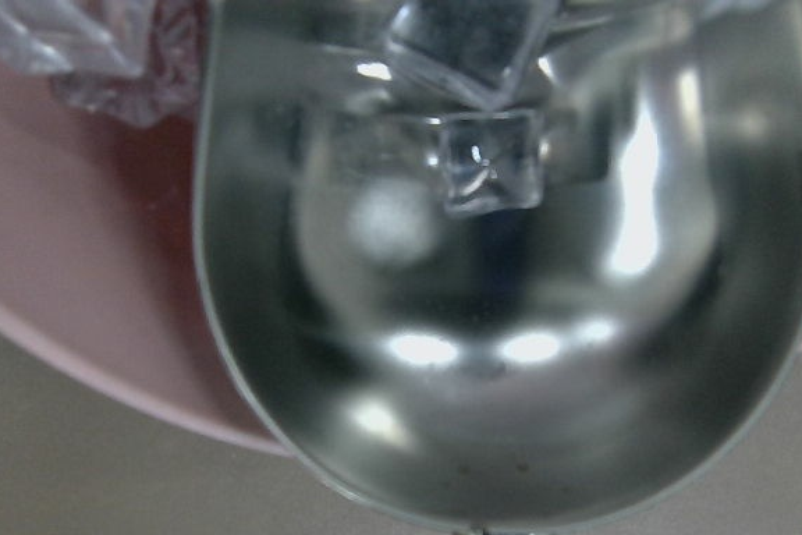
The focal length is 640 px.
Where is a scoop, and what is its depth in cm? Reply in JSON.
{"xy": [506, 279], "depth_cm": 12.1}
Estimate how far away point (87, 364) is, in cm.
10.3
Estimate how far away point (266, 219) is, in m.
0.11
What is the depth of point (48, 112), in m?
0.12
